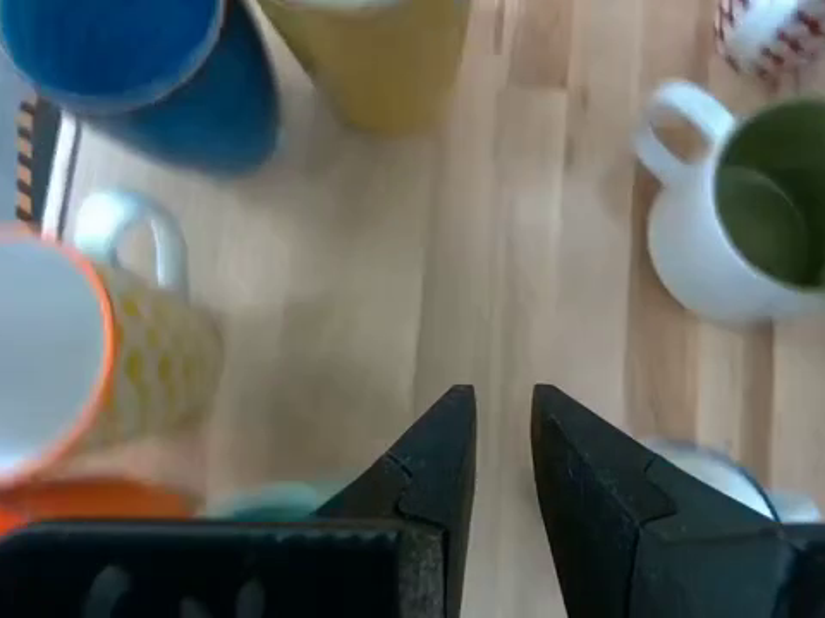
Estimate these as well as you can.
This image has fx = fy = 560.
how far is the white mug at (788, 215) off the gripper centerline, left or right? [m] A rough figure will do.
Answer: right by 0.18 m
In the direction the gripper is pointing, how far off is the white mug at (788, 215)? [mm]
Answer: 229 mm
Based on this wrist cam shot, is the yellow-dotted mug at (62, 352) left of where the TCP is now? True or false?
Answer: true
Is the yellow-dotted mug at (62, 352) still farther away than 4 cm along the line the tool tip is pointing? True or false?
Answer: true
